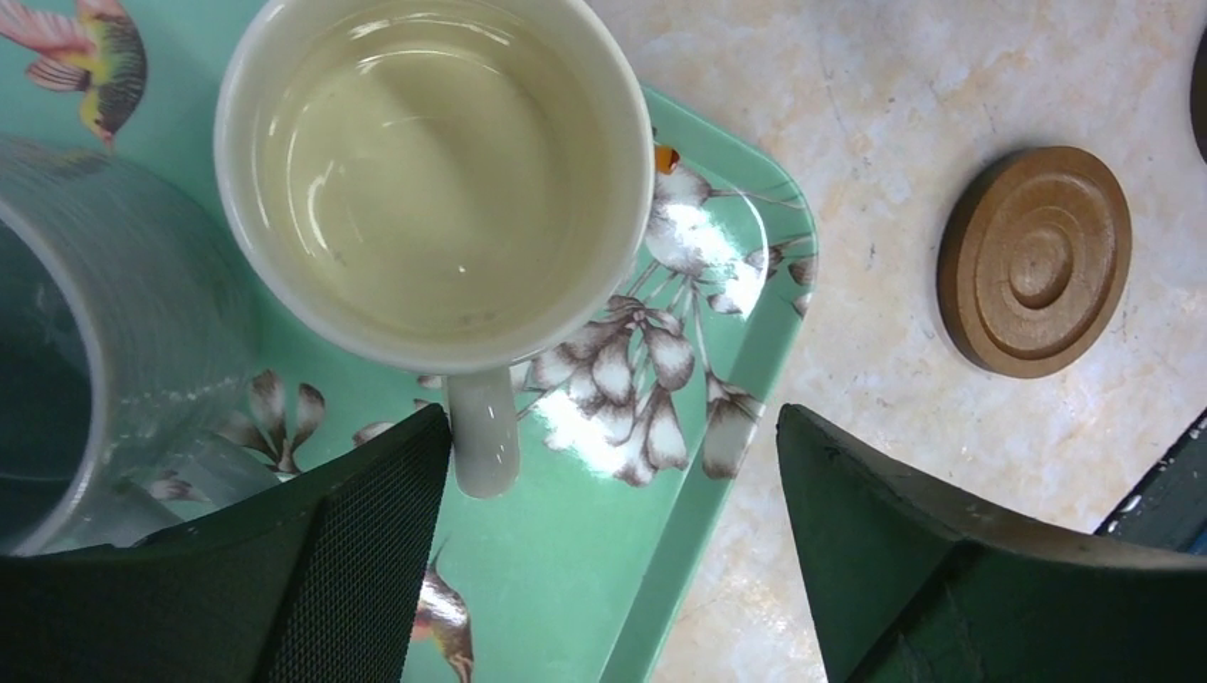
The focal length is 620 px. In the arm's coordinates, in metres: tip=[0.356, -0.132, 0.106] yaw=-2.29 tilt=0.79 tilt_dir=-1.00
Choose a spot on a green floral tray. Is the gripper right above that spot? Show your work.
Green floral tray: pixel (683, 569)
Going straight down, the gripper lands at: (552, 368)
Error right in the picture ≈ 0.051 m
Error up in the picture ≈ -0.084 m
Picture right, in the arm's axes = (cos(yaw), sin(yaw)) = (cos(-2.29), sin(-2.29)) = (-0.659, -0.752)
Picture up, in the arm's axes = (-sin(yaw), cos(yaw)) = (0.752, -0.659)
Move = error right * picture right + error up * picture up = 0.051 * (-0.659, -0.752) + (-0.084) * (0.752, -0.659) = (-0.097, 0.017) m
Goal = tip + move = (0.356, -0.132) + (-0.097, 0.017) = (0.259, -0.115) m
Length of the move = sqrt((-0.097)^2 + 0.017^2) = 0.098 m
Lined up (within 0.02 m)? 0.098 >= 0.02, so no
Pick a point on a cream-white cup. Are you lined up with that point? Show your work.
Cream-white cup: pixel (434, 171)
Going straight down, the gripper lands at: (552, 368)
Error right in the picture ≈ -0.040 m
Error up in the picture ≈ 0.059 m
Picture right, in the arm's axes = (cos(yaw), sin(yaw)) = (cos(-2.29), sin(-2.29)) = (-0.659, -0.752)
Picture up, in the arm's axes = (-sin(yaw), cos(yaw)) = (0.752, -0.659)
Move = error right * picture right + error up * picture up = -0.040 * (-0.659, -0.752) + 0.059 * (0.752, -0.659) = (0.071, -0.009) m
Goal = tip + move = (0.356, -0.132) + (0.071, -0.009) = (0.427, -0.141) m
Length of the move = sqrt(0.071^2 + (-0.009)^2) = 0.072 m
Lined up (within 0.02 m)? 0.072 >= 0.02, so no
